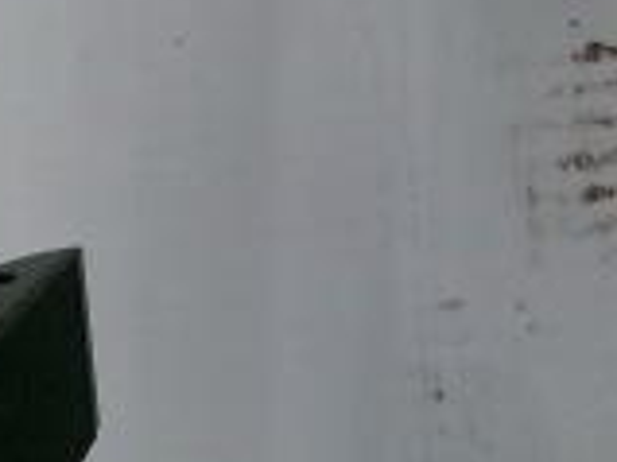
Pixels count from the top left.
Looking at this photo, what's the depth of the point at [421, 460] (metres)? Tell me briefly. -> Approximately 0.293 m.
What's the z-distance of the point at [568, 114] from the camera (metres)? Answer in a sentence. -> The camera is 0.276 m from the point at [568, 114].
Find the distance between the point at [141, 199] and the camera. Use metres. Tell me briefly. -> Roughly 0.306 m from the viewpoint.
Please tell me the depth of the point at [227, 335] as seen from the camera. Use metres. Tell me briefly. -> Depth: 0.303 m.
Tell me the distance from the viewpoint to the point at [199, 397]. Use metres. Tell me briefly. -> 0.307 m or so.
Along the viewing direction, how far away is the point at [401, 60] (metres)? Answer in a sentence. -> It's 0.285 m away.
